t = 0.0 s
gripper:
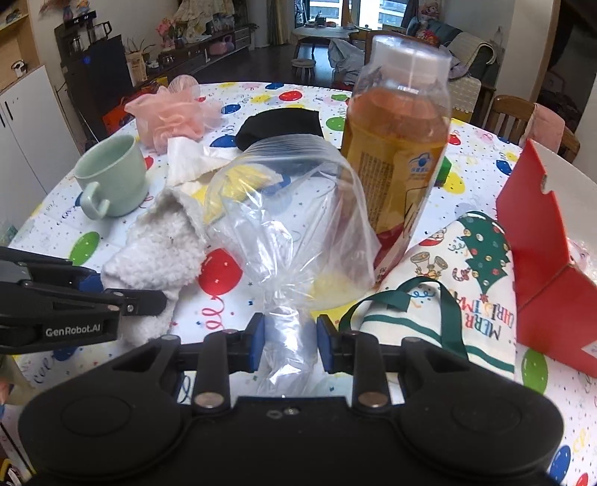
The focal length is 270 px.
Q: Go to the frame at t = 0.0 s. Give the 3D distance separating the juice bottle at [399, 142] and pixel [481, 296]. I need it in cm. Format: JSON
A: {"value_cm": 13.5}
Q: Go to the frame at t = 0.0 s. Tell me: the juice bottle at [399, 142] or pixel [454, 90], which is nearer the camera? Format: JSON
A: {"value": "juice bottle at [399, 142]"}
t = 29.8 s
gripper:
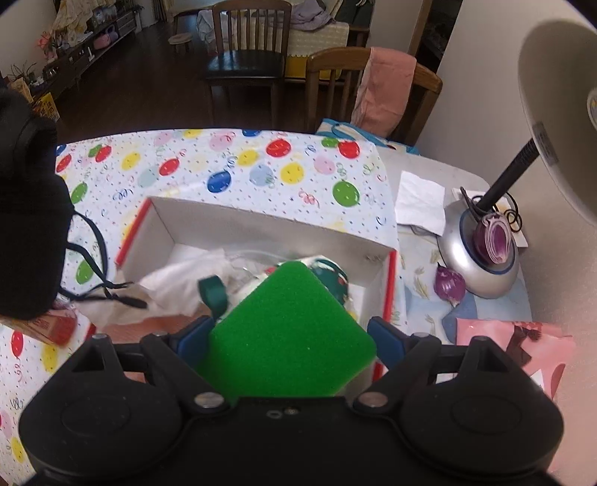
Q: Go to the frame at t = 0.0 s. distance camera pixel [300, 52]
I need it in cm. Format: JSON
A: {"value_cm": 282.6}
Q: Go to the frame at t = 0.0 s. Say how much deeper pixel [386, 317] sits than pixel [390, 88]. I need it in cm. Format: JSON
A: {"value_cm": 6.0}
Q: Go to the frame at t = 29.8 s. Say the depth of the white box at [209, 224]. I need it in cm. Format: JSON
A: {"value_cm": 31.0}
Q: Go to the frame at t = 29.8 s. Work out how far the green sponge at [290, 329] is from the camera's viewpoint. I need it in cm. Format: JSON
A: {"value_cm": 12.1}
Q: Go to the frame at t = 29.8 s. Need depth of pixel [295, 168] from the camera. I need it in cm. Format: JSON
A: {"value_cm": 44.5}
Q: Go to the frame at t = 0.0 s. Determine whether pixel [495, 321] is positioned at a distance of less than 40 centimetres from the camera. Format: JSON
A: {"value": true}
